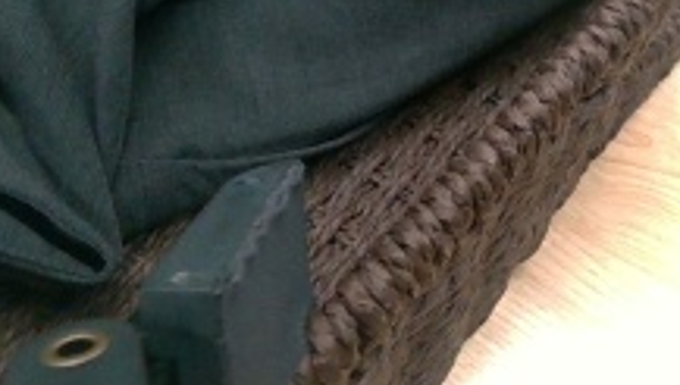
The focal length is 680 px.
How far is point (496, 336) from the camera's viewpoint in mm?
212

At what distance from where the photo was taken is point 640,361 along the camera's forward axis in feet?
0.67

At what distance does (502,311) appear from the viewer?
21.6 centimetres

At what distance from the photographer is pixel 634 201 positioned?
0.23 metres

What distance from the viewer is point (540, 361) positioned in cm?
20.8

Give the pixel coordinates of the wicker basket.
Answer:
[521, 133]

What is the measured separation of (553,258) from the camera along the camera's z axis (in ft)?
0.74

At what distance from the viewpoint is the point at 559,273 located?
22.1 centimetres

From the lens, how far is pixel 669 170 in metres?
0.24
